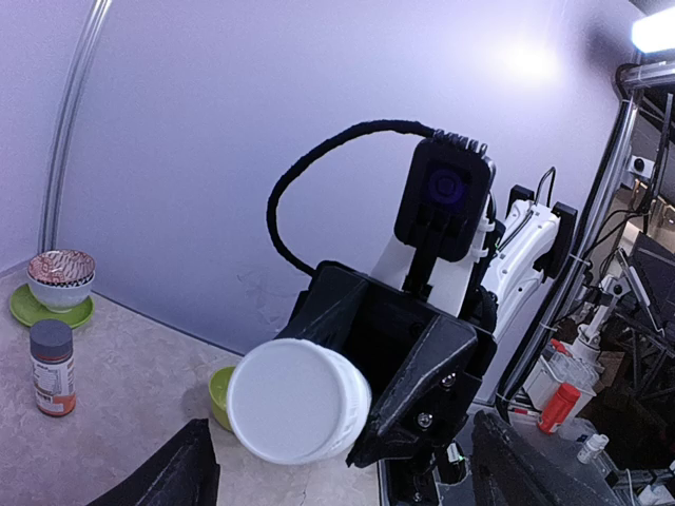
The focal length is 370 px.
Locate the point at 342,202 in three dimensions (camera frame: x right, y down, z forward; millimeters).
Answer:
(6, -84, 616)

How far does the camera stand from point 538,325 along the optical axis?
25.78 inches

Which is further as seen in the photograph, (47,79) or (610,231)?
(610,231)

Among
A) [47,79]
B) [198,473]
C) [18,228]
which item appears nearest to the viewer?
[198,473]

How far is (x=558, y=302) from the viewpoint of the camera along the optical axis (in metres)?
0.63

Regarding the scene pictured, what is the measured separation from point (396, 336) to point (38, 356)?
1.203 ft

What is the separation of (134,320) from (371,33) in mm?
626

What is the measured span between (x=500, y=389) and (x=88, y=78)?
1.05 meters

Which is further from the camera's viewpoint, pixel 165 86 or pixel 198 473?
pixel 165 86

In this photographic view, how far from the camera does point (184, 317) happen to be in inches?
26.76

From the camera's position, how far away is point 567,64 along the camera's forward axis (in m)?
0.53

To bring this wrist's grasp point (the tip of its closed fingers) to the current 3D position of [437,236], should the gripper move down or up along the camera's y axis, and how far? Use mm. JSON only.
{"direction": "up", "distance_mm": 58}

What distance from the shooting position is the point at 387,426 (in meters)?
0.10

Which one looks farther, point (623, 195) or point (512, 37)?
point (623, 195)

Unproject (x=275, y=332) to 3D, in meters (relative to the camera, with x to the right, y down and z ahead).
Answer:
(-0.118, 0.148, 0.681)

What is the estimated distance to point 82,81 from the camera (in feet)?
1.82

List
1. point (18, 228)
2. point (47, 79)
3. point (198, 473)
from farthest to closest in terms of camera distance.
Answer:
point (18, 228), point (47, 79), point (198, 473)

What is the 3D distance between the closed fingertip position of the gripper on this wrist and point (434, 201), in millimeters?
102

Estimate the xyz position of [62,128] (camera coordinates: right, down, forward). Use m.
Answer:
(-0.540, -0.245, 0.561)

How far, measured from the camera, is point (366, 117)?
0.58m

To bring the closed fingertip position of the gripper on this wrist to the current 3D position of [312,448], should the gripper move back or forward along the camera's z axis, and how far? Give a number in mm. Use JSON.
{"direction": "back", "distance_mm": 20}

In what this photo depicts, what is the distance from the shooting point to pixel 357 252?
2.094 feet

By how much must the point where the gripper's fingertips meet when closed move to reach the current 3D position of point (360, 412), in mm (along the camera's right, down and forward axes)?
(4, -11, -6)

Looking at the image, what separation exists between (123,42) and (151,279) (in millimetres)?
467

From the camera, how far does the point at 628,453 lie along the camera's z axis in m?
1.82

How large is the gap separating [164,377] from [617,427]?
3.18 m

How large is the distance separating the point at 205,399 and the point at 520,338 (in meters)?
0.59
